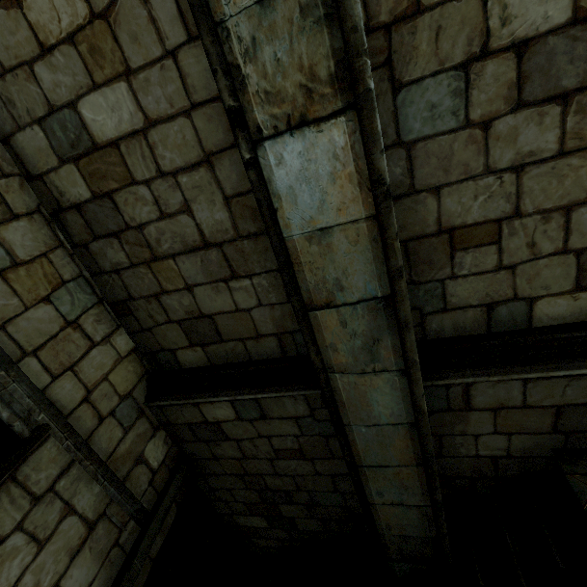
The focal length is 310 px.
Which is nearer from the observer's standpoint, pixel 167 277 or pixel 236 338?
pixel 167 277

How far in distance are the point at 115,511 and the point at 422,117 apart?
15.3 ft

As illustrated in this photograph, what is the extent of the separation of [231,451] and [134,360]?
5.65ft

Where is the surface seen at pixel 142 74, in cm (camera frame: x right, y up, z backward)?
(-116, 167, -234)

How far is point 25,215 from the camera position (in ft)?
9.62

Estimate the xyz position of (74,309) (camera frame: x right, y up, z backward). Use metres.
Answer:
(-2.31, -0.17, -3.23)

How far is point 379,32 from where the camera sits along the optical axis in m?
1.97

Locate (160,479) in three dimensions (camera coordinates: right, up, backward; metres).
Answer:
(-1.69, -2.36, -3.90)

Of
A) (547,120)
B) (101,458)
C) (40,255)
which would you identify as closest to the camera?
(547,120)

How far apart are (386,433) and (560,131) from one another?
2.51 metres

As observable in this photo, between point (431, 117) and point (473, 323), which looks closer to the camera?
point (431, 117)

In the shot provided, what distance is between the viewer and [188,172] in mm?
2643

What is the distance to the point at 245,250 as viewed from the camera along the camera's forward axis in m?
2.93

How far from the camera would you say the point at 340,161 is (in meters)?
1.70

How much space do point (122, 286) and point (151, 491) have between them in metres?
2.51

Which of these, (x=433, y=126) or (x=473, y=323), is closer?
(x=433, y=126)

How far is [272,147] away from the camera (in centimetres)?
173

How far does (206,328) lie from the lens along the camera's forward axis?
11.5ft

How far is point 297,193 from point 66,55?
88.7 inches

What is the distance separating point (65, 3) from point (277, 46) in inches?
76.2

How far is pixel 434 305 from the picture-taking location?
2.85 metres

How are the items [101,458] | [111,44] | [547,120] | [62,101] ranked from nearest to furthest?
[547,120], [111,44], [62,101], [101,458]

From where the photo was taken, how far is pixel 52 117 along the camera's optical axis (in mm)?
2633
